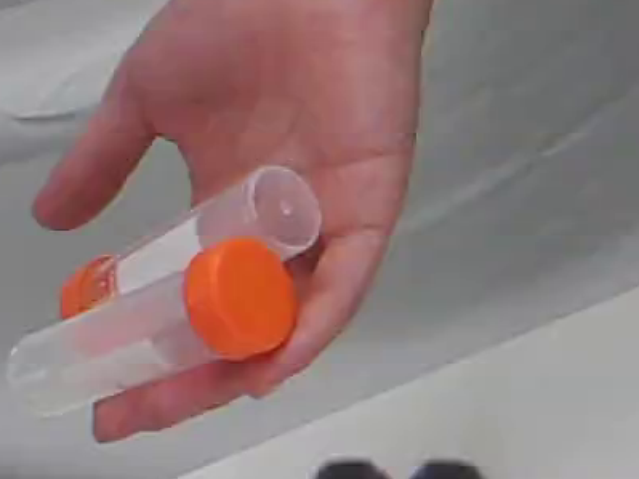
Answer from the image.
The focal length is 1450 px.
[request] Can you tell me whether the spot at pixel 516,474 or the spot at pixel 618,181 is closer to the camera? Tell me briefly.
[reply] That would be the spot at pixel 516,474.
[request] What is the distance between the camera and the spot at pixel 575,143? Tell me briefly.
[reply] 710 mm.
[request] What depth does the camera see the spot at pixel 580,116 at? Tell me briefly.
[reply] I'd estimate 704 mm.
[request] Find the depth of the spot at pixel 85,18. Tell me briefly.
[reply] Estimated at 666 mm.
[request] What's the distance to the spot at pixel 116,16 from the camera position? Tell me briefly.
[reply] Roughly 666 mm.
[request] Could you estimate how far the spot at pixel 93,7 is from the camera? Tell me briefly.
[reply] It's roughly 664 mm from the lens.
